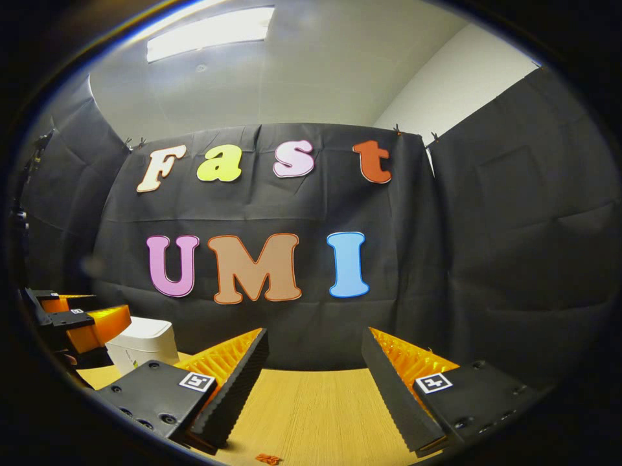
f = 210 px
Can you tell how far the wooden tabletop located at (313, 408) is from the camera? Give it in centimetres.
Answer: Approx. 39.0cm
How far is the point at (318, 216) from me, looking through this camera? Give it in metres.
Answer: Approx. 0.841m
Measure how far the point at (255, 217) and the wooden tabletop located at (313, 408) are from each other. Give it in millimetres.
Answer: Approx. 782mm
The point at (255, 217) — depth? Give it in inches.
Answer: Approx. 32.3in
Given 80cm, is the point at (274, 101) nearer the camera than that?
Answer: Nope
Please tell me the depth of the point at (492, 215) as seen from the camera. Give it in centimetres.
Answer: Approx. 67.6cm
